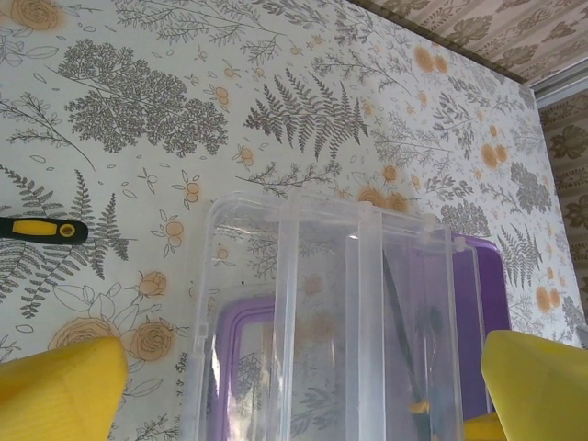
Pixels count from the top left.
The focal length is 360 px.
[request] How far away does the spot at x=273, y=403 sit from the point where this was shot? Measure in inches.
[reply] Roughly 11.2 inches.
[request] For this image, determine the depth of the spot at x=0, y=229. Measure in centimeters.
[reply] It's roughly 21.1 centimeters from the lens.
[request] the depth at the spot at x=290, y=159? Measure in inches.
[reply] I'd estimate 13.8 inches.
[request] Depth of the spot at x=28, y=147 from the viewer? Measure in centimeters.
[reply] I'd say 23.6 centimeters.
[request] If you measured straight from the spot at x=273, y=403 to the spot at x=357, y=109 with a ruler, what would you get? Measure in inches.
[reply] 12.5 inches or so.
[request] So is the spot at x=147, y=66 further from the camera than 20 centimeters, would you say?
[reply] Yes.
